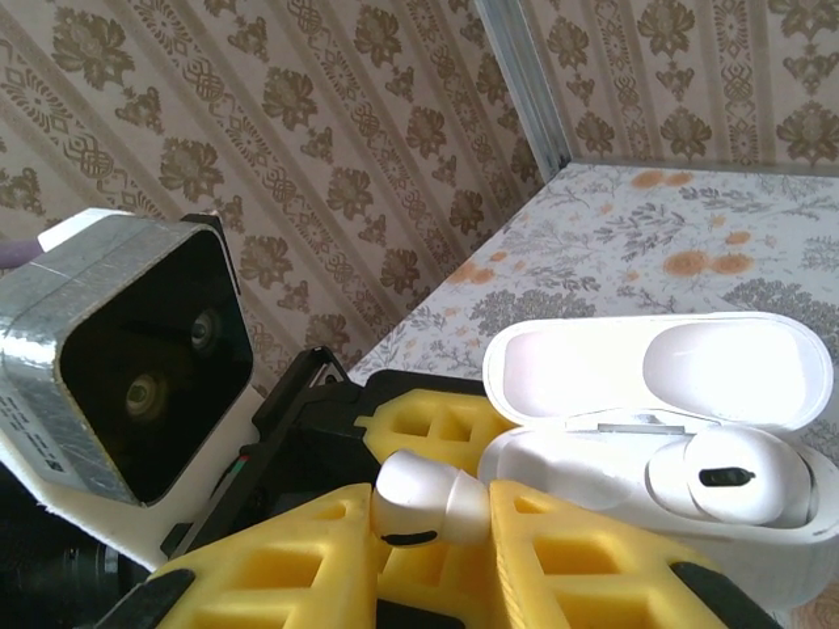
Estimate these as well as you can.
> Which side of the photo is the white charging case at pixel (656, 361) on, right or left?
Right.
> If the white charging case at pixel (656, 361) is the target, which direction of camera turn would worsen the aim, left or right?
Left.
